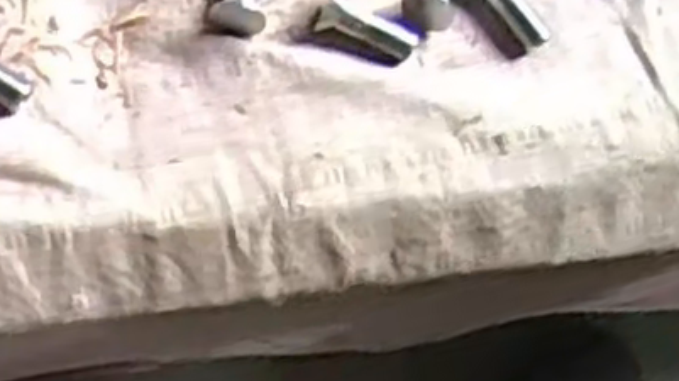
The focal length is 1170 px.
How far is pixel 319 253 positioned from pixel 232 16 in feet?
0.287

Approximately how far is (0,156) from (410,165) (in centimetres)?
13.8

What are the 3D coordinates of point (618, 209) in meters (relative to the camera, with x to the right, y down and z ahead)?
(0.101, 0.007, 0.430)

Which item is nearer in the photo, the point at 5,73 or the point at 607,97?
the point at 5,73

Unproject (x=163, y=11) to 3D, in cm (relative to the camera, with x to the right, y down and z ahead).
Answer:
(-6.2, -6.3, 40.8)

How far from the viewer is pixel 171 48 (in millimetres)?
404

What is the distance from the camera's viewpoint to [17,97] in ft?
1.251

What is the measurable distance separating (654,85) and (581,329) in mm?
279

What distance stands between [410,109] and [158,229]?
0.319ft

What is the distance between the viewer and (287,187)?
0.393m

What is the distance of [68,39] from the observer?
40.4cm

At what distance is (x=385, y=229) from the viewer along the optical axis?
412mm

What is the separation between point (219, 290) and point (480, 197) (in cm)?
9.7

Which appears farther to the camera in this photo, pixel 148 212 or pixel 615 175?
pixel 615 175

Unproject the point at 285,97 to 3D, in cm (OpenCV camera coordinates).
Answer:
(-1.9, -3.2, 40.4)

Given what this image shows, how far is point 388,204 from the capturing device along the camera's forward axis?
0.407 metres

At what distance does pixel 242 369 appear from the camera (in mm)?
693

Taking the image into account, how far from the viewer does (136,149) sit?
389 millimetres

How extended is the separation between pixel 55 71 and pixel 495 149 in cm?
15.5

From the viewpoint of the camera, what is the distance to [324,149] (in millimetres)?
399
